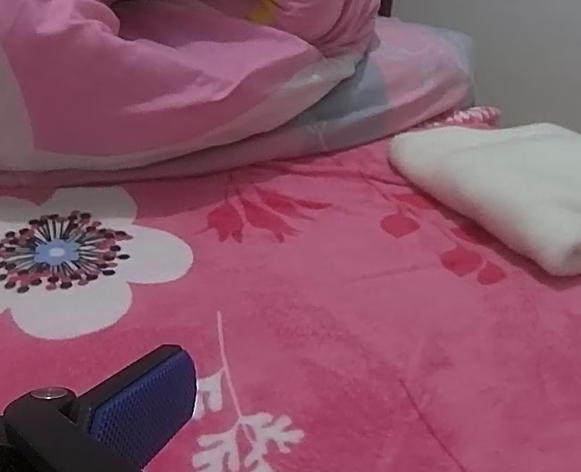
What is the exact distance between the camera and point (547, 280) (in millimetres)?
592

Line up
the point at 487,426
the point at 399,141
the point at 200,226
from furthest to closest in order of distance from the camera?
the point at 399,141 → the point at 200,226 → the point at 487,426

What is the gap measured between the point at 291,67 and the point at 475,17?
4.510ft

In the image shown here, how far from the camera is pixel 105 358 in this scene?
479mm

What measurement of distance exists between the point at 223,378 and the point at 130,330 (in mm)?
94

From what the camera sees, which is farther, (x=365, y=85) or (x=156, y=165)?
(x=365, y=85)

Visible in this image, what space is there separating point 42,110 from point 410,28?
0.624m

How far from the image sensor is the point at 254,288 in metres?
0.569

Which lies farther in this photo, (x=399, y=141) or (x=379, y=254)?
(x=399, y=141)

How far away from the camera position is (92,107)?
0.598 m

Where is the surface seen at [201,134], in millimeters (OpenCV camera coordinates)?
(-92, -102, 672)

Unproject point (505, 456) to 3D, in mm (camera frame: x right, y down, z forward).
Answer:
(135, 146, 404)

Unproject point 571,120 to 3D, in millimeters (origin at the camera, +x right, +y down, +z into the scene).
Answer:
(736, -303, 1636)

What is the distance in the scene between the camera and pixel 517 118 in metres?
1.806

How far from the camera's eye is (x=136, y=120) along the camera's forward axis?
2.032ft

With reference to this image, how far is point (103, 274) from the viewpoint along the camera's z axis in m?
0.576

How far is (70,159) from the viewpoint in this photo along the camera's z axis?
64.0 cm

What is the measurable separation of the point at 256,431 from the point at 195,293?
169 millimetres

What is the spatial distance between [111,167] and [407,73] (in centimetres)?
44.9

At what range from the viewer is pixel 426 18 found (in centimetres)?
208.2

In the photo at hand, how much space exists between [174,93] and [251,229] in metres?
0.152

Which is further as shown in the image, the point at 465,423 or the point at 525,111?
the point at 525,111

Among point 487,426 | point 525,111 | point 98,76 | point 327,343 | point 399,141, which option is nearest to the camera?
point 487,426
